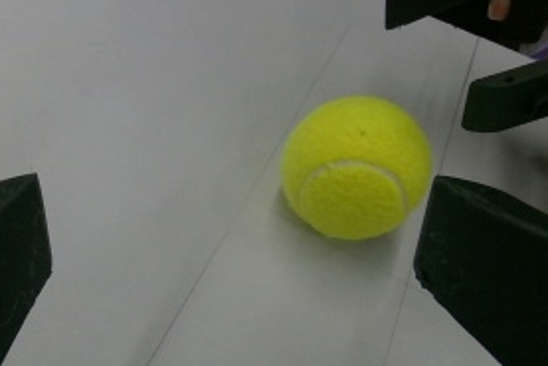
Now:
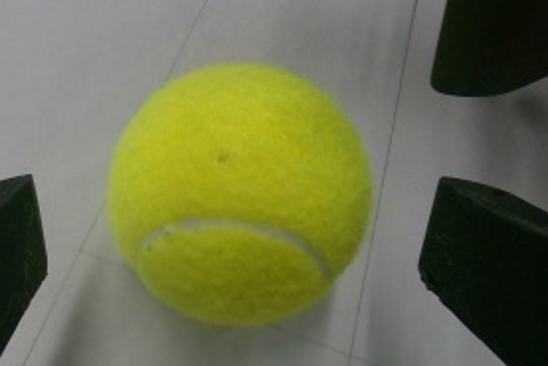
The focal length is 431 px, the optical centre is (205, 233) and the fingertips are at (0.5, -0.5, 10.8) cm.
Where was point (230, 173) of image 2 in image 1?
[365, 140]
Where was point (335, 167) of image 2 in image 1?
[415, 147]
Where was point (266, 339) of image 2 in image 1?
[350, 264]
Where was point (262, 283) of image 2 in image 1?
[373, 198]
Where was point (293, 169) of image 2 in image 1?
[396, 142]
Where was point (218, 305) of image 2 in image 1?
[348, 209]
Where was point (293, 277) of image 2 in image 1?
[389, 197]
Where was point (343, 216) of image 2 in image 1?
[417, 170]
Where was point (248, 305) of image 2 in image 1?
[363, 212]
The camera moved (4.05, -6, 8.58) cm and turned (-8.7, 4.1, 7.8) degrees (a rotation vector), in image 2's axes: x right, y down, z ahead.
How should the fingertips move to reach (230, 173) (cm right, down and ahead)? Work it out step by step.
In image 1: (365, 140)
Lens distortion: small
Corrected for the turn = (365, 140) rotated by (8.7, -4.1, -7.8) degrees = (319, 52)
Parallax in y = 52 - 173 = -121 px
Pixels from centre = 52 - 233 = -181 px
Depth = (focal length * move down - pixels from centre * move ahead) / parallax = (431 * (-6) - (-181) * 8.58) / (-121) = (-2586 - (-1552.98)) / (-121) = -1033.02 / (-121) = 8.5 cm
Right of the camera = (x - centre x) * depth / focal length = (230 - 205) * 8.5 / 431 = 0.5 cm
Down from the camera = (y - centre y) * depth / focal length = (173 - 233) * 8.5 / 431 = -1.2 cm
From the fingertips = (right, down, depth) - fingertips = (0.5, -1.2, 8.5) - (0.5, -0.5, 10.8) = (0.0, -0.7, -2.3) cm
Would closing now pinch that exact spot? maybe
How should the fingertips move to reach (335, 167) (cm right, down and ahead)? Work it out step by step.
In image 1: (415, 147)
Lens distortion: small
Corrected for the turn = (415, 147) rotated by (8.7, -4.1, -7.8) degrees = (369, 54)
Parallax in y = 54 - 167 = -113 px
Pixels from centre = 54 - 233 = -179 px
Depth = (focal length * move down - pixels from centre * move ahead) / parallax = (431 * (-6) - (-179) * 8.58) / (-113) = (-2586 - (-1535.82)) / (-113) = -1050.18 / (-113) = 9.3 cm
Right of the camera = (x - centre x) * depth / focal length = (335 - 205) * 9.3 / 431 = 2.8 cm
Down from the camera = (y - centre y) * depth / focal length = (167 - 233) * 9.3 / 431 = -1.4 cm
From the fingertips = (right, down, depth) - fingertips = (2.8, -1.4, 9.3) - (0.5, -0.5, 10.8) = (2.3, -0.9, -1.5) cm
Would closing now pinch that exact spot? maybe
